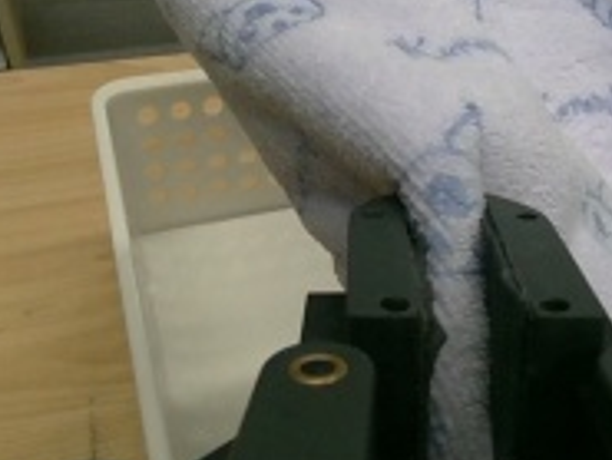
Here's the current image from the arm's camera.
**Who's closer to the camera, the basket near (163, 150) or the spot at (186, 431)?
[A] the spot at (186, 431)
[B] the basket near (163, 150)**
A

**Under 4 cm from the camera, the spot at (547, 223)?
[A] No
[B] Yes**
A

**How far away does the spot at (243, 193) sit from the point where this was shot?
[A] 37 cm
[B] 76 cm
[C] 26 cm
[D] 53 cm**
A

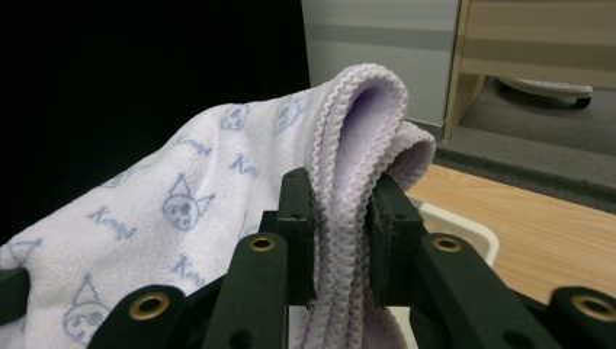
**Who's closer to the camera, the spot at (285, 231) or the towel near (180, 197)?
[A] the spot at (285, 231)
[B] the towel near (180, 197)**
A

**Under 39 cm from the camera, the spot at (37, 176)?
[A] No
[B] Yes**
A

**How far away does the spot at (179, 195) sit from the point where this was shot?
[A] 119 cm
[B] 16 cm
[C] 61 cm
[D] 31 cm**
B

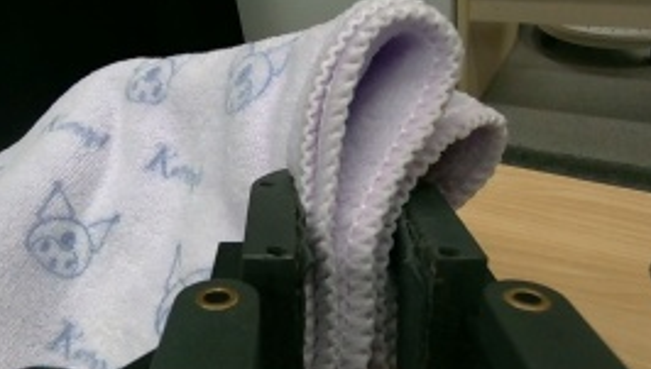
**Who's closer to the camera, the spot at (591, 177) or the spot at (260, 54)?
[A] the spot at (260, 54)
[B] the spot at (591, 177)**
A

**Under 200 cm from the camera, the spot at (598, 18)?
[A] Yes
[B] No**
A

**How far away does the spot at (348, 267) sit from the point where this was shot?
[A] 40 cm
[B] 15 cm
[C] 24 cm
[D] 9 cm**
D

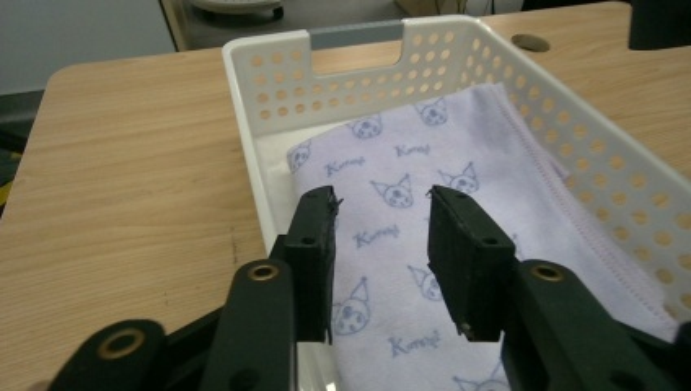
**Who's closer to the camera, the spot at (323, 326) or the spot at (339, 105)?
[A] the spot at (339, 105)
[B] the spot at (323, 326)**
B

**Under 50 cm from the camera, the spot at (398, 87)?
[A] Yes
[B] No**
A

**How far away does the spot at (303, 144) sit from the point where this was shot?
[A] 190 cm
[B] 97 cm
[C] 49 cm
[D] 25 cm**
D

